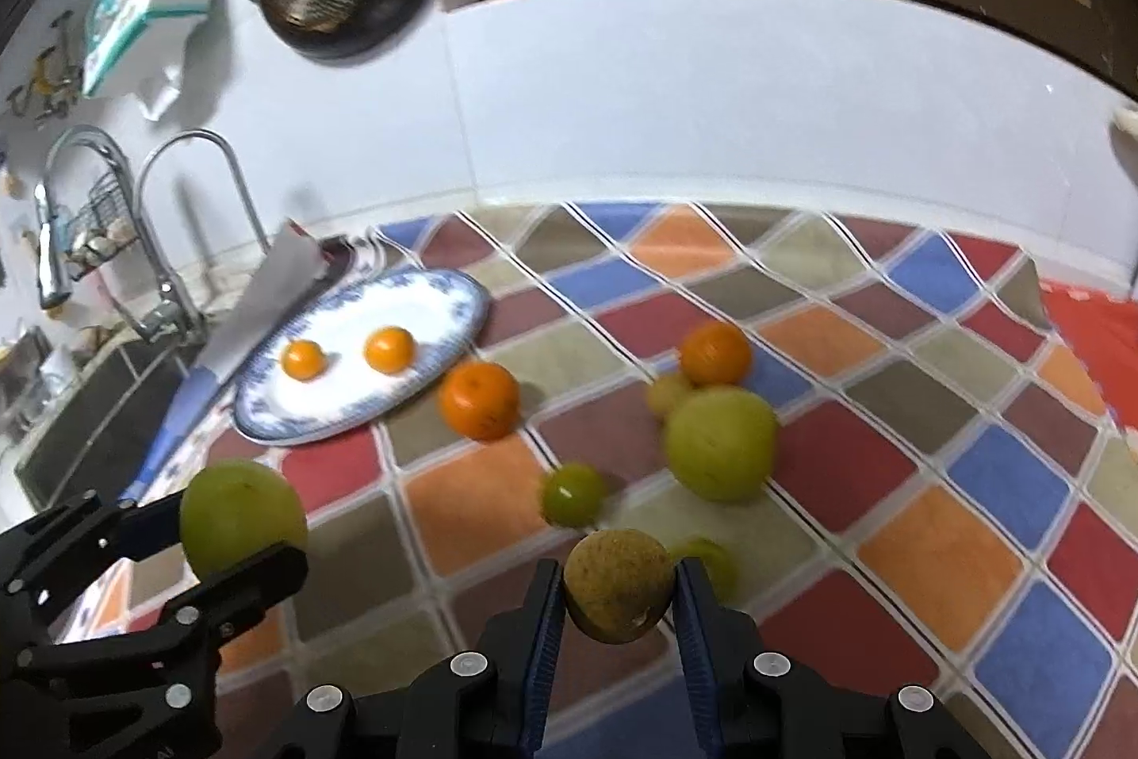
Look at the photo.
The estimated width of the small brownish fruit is 3 cm.
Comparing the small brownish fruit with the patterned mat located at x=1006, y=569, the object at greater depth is the patterned mat.
